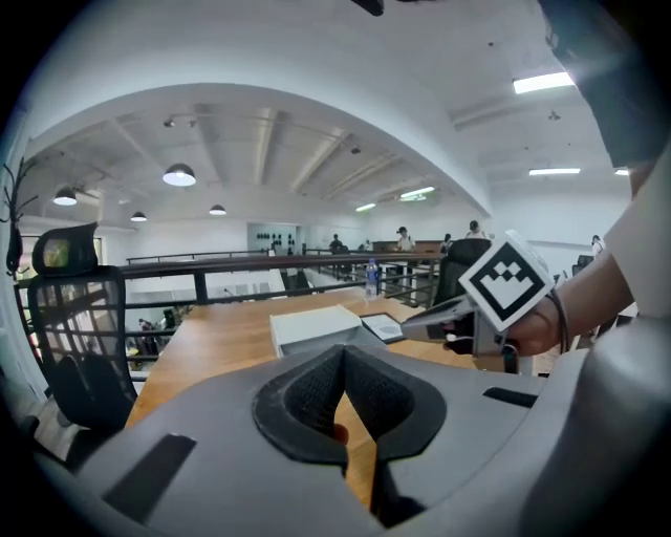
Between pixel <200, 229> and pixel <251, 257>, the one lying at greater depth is pixel <200, 229>.
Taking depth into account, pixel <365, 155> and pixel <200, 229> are 19.2 feet apart.
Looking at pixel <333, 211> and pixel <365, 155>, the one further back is pixel <333, 211>.
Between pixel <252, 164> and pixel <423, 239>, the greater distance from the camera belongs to pixel <423, 239>.
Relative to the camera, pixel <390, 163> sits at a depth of 11.9 feet.
